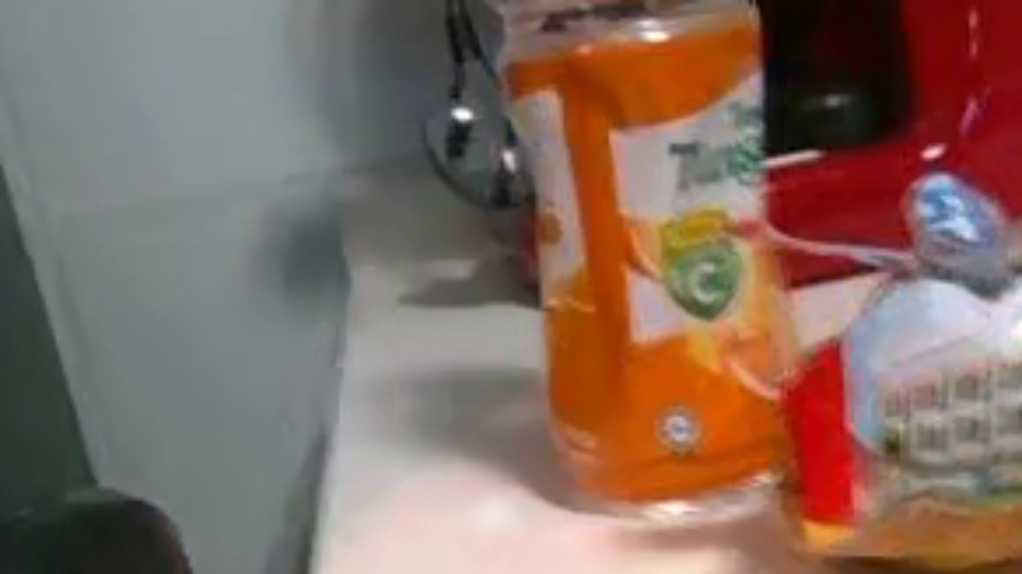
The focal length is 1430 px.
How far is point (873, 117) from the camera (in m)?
0.48
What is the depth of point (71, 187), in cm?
66.8
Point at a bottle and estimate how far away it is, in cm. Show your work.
Position in the image: (635, 106)
Opposite edges: (499, 60), (760, 33)
Apparent size = √((760 − 499)² + (60 − 33)²) = 262 px
Actual size ≈ 5.3 cm
Depth = focal length × actual size ÷ apparent size = 1430 × 5.3 ÷ 262 = 28.9 cm
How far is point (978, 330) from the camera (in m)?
0.22
